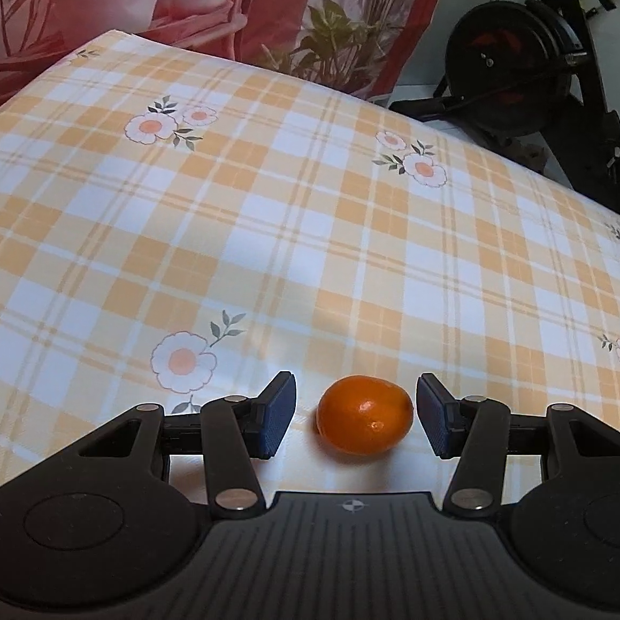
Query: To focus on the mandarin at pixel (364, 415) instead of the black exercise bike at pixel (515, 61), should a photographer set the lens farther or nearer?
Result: Nearer
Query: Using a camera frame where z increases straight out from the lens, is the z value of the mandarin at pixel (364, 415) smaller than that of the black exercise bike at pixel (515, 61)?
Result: Yes
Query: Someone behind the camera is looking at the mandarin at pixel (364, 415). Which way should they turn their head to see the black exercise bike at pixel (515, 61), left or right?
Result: Right
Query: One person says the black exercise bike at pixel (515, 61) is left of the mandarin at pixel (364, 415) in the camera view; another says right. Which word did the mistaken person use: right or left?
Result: Left
